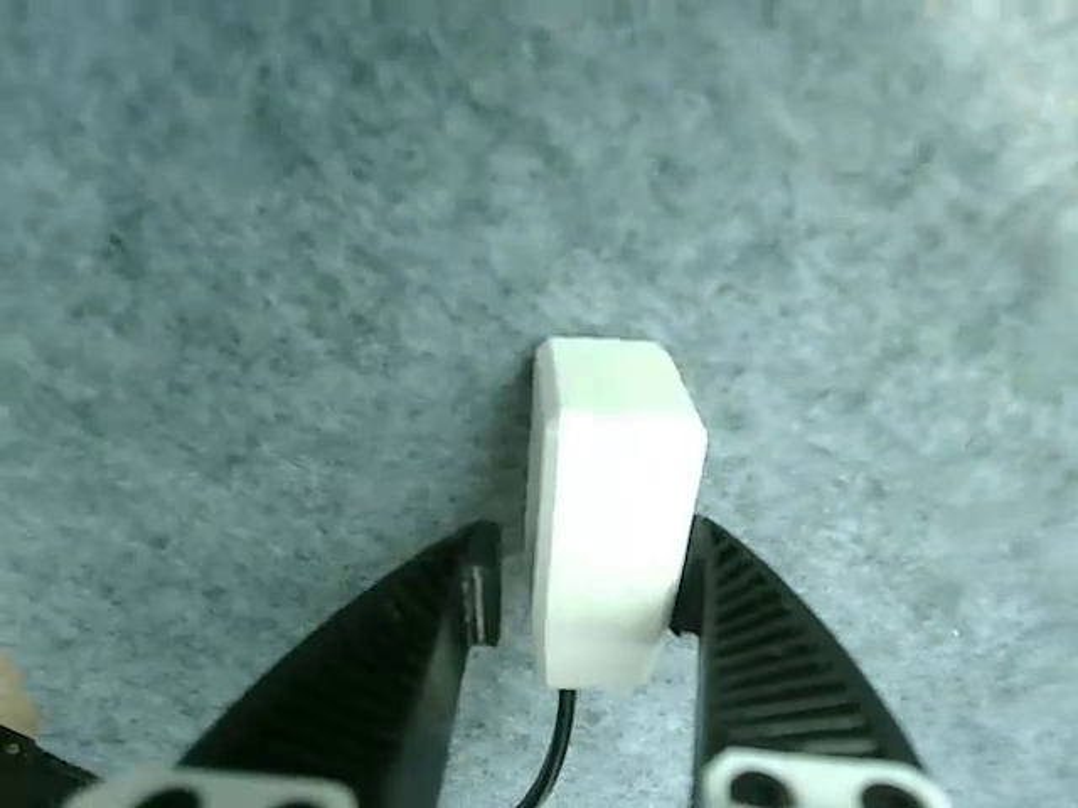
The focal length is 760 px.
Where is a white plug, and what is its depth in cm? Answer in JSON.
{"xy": [617, 472], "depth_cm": 9.9}
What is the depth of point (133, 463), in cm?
13.3
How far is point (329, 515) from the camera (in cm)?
14.0
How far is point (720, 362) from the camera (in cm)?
12.2
